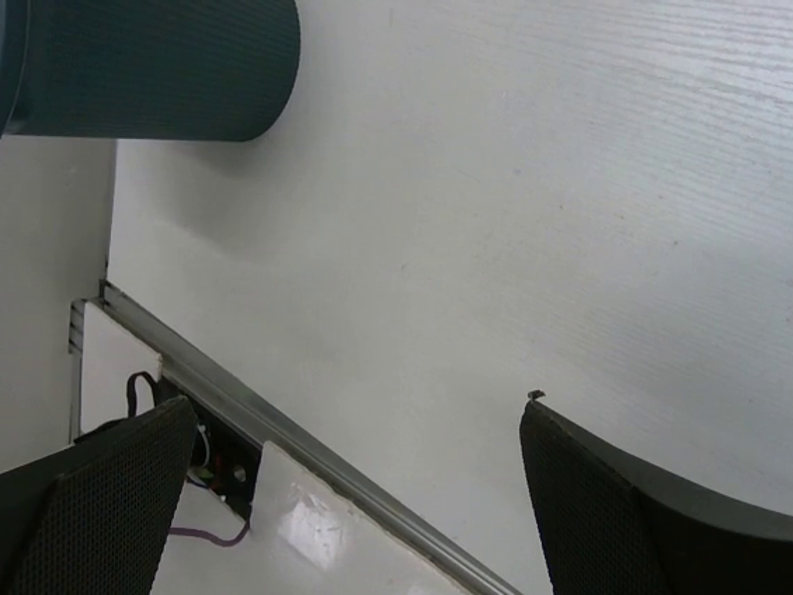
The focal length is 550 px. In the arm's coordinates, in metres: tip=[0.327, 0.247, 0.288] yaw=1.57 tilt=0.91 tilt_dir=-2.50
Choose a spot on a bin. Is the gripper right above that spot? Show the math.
Bin: at (90, 69)
Where the gripper would land: (621, 307)
Offset right in the image ≈ -0.277 m
Offset up in the image ≈ 0.146 m
Image right, in the arm's axes = (cos(yaw), sin(yaw)) = (cos(1.57), sin(1.57)) = (0.001, 1.000)
Image up, in the arm's axes = (-sin(yaw), cos(yaw)) = (-1.000, 0.001)
Move = offset right * image right + offset up * image up = -0.277 * (0.001, 1.000) + 0.146 * (-1.000, 0.001) = (-0.146, -0.277) m
New position = tip + move = (0.327, 0.247) + (-0.146, -0.277) = (0.181, -0.030) m
Distance to move = sqrt((-0.146)^2 + (-0.277)^2) = 0.313 m
Lined up (within 0.02 m)? 0.313 >= 0.02, so no
